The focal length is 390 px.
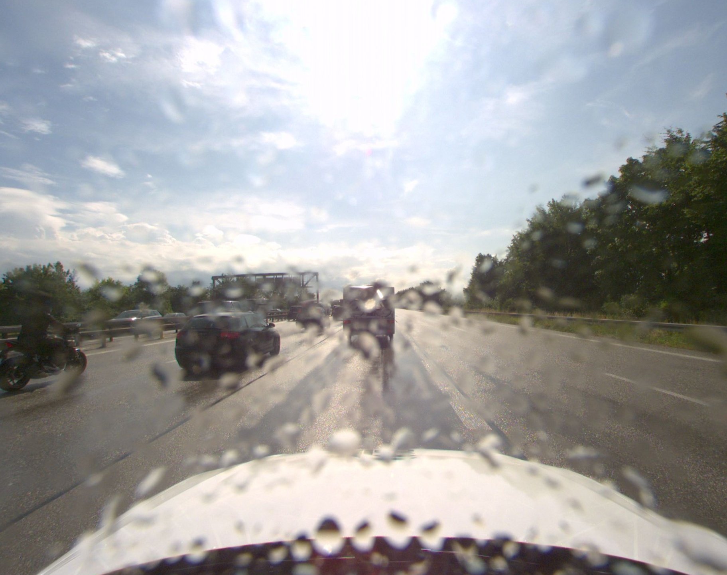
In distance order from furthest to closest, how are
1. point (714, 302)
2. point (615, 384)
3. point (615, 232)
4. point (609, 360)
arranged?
point (615, 232), point (714, 302), point (609, 360), point (615, 384)

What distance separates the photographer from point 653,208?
18.3 metres

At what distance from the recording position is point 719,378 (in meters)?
7.23

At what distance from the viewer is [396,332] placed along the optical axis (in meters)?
15.8

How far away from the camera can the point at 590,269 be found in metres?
27.1

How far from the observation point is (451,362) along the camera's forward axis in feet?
33.1

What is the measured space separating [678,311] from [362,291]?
14.5 metres

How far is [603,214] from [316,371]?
18.8 meters

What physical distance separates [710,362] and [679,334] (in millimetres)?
4887

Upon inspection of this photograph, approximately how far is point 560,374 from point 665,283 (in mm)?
14370

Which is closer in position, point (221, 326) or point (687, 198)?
point (221, 326)

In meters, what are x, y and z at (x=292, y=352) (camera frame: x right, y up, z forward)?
(-2.33, -2.14, 12.77)

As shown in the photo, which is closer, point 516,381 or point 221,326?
point 516,381

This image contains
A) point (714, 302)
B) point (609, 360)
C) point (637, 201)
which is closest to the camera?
point (609, 360)

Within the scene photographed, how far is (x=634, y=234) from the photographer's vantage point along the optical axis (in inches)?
758

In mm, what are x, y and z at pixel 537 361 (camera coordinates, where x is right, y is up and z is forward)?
(4532, -1911, 9838)

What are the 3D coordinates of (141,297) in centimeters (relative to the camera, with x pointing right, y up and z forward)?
(-3564, -173, 6362)

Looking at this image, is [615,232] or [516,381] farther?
[615,232]

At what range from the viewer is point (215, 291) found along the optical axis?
75.3 m

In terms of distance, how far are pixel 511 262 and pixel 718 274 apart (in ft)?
76.7

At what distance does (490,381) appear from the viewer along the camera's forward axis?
24.4 ft

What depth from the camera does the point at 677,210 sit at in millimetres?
16751

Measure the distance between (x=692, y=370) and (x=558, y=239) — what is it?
76.4 feet
